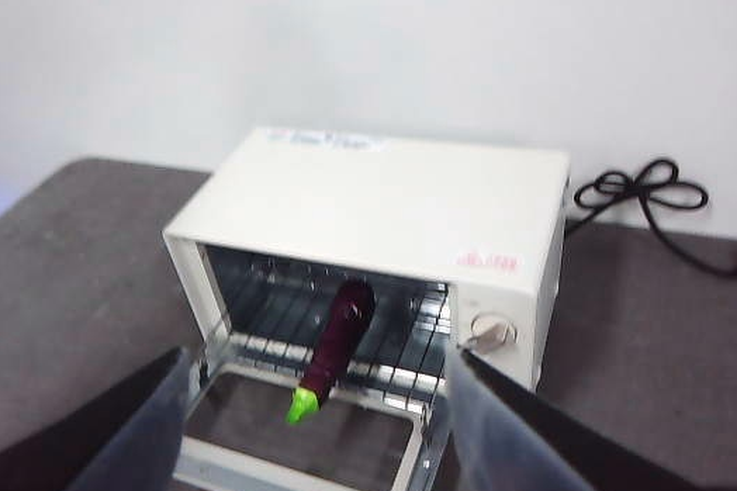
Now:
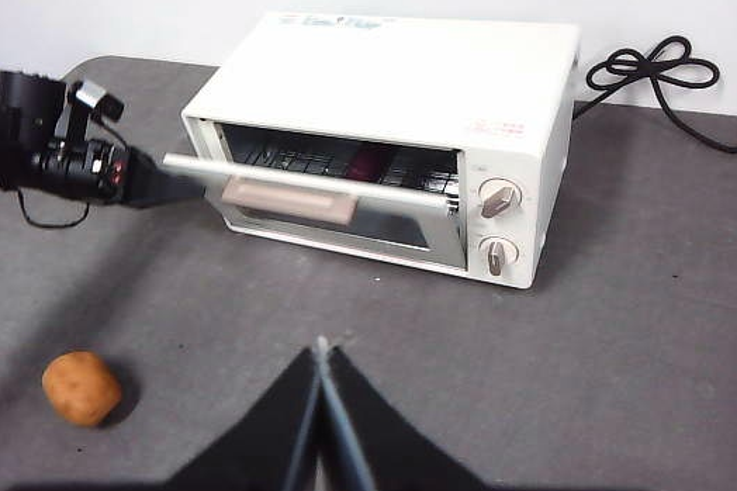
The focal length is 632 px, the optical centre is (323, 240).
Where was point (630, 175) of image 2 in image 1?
[624, 298]
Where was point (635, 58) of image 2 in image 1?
[623, 180]
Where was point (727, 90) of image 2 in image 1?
[716, 212]
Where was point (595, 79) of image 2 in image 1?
[583, 199]
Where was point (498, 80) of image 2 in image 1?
[488, 210]
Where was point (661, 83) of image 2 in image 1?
[650, 204]
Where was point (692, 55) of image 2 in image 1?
[680, 177]
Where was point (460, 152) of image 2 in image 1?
[451, 286]
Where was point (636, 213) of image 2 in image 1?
[632, 340]
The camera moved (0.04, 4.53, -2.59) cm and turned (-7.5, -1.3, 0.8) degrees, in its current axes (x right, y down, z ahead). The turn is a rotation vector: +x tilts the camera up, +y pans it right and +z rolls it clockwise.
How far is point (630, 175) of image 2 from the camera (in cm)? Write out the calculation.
In image 1: (624, 298)
Lens distortion: small
Corrected for the turn = (624, 298) rotated by (7.5, 1.3, -0.8) degrees = (641, 211)
Parallax in y = 211 − 175 = 36 px
Pixels from centre = 211 − 240 = -29 px
Depth = (focal length × move down − pixels from centre × move ahead) ÷ parallax = (632 × 4.53 − (-29) × (-2.59)) ÷ 36 = (2862.96 − 75.11) ÷ 36 = 2787.85 ÷ 36 = 77.4 cm
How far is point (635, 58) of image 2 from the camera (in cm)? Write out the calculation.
In image 1: (623, 180)
Lens distortion: small
Corrected for the turn = (623, 180) rotated by (7.5, 1.3, -0.8) degrees = (646, 89)
Parallax in y = 89 − 58 = 31 px
Pixels from centre = 89 − 240 = -151 px
Depth = (focal length × move down − pixels from centre × move ahead) ÷ parallax = (632 × 4.53 − (-151) × (-2.59)) ÷ 31 = (2862.96 − 391.09) ÷ 31 = 2471.87 ÷ 31 = 79.7 cm
